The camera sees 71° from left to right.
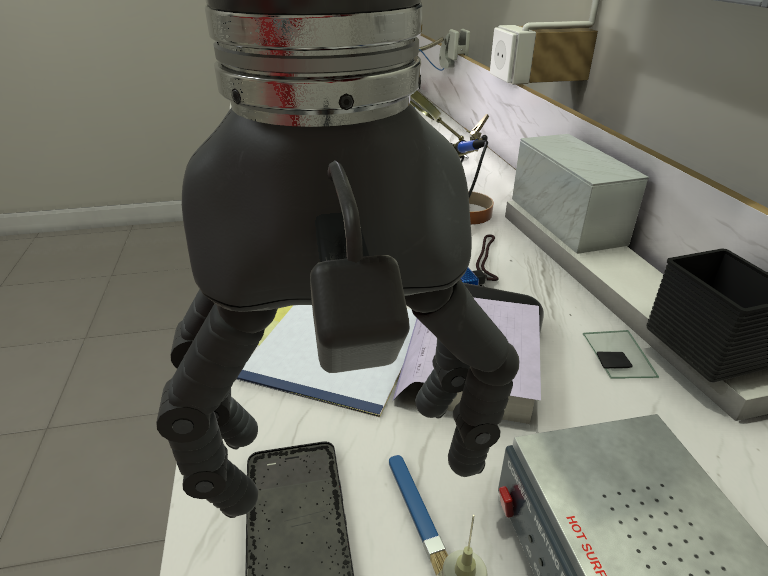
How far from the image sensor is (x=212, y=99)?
2.29m

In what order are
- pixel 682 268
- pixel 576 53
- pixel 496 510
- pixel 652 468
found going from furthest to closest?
pixel 576 53 → pixel 682 268 → pixel 496 510 → pixel 652 468

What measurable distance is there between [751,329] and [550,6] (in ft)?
2.99

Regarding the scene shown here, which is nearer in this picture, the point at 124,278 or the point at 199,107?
the point at 124,278

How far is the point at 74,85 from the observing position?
7.097 feet

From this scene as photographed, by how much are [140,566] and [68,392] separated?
2.184 feet

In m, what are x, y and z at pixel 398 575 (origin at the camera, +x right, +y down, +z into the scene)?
(0.010, 0.206, 0.386)

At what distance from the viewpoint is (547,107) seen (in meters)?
0.91

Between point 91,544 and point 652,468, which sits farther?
point 91,544

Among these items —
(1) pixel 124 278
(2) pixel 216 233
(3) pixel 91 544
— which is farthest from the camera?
(1) pixel 124 278

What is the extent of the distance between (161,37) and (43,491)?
170.0 centimetres

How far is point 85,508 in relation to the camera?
1271mm

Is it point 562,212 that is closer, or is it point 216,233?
point 216,233

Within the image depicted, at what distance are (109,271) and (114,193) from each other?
1.506ft

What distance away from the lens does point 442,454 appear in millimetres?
476

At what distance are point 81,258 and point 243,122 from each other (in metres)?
2.43

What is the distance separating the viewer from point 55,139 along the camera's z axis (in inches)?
88.86

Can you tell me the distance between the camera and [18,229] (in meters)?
2.42

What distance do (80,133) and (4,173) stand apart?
1.234 feet

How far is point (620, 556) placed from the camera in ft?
1.07

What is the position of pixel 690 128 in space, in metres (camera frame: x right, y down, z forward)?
(0.449, -0.234, 0.789)

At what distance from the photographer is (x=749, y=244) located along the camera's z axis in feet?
1.85

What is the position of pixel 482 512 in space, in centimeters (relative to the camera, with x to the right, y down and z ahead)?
(7.8, 17.9, 42.8)
